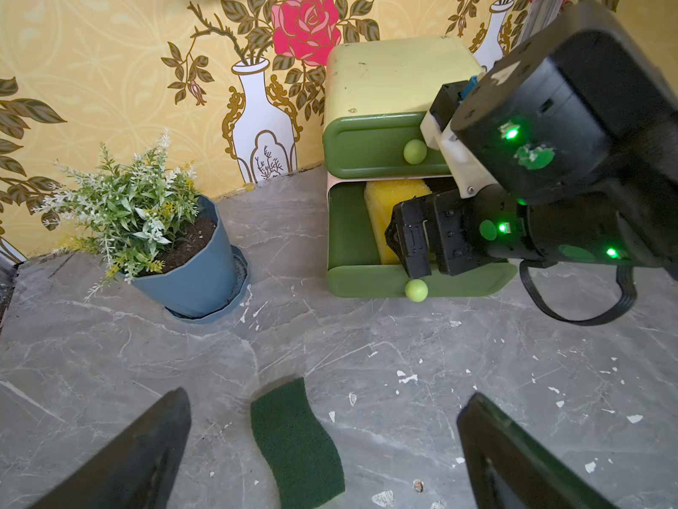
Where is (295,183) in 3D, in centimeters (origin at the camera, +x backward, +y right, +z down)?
(-59.0, -9.2, -14.1)

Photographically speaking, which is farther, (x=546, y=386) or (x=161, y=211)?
(x=546, y=386)

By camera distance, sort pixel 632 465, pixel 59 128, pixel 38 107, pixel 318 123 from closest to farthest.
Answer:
pixel 632 465, pixel 38 107, pixel 59 128, pixel 318 123

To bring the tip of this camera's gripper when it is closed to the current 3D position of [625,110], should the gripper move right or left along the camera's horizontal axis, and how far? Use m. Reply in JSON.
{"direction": "right", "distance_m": 0.105}

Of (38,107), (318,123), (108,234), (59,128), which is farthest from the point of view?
(318,123)

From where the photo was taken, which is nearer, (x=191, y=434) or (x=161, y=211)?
(x=161, y=211)

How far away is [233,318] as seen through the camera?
1.340 feet

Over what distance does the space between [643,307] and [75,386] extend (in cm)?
76.0

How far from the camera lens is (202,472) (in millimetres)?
303

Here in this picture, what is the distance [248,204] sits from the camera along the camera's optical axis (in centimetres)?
55.6

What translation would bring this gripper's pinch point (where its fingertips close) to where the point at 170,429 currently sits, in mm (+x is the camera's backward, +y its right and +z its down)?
(13, -44, 1)

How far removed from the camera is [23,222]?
0.452m

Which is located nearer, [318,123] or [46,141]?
[46,141]

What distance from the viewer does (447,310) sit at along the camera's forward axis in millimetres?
410

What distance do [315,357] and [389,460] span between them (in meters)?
0.132

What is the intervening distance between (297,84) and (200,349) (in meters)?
0.462

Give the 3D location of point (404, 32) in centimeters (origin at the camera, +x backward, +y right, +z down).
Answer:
(-55.7, 12.6, -41.0)

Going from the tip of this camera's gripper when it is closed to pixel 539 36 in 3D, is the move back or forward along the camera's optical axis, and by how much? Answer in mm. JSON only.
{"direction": "forward", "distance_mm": 22}

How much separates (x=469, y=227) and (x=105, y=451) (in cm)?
21.5

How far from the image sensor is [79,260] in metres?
0.477

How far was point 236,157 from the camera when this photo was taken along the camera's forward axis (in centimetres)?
56.1

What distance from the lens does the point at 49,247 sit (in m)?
0.498

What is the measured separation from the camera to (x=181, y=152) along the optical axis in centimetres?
50.3

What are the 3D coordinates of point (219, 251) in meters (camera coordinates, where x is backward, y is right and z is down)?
(-0.352, -0.153, -0.004)

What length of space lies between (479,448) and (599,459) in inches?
13.57

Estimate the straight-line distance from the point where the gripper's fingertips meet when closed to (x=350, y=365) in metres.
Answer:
0.283

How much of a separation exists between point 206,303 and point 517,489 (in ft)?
1.254
